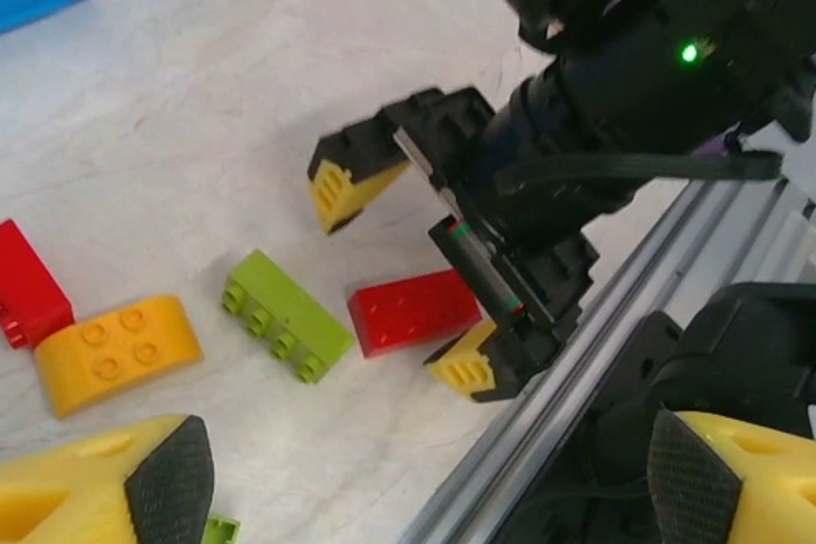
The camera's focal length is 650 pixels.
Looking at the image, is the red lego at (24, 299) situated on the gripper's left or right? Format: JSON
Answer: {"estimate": "left"}
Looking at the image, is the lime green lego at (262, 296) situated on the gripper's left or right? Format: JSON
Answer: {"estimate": "left"}
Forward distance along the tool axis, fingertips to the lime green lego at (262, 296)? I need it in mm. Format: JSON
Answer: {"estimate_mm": 179}
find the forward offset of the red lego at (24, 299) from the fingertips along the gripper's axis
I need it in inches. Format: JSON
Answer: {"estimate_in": 5.9}
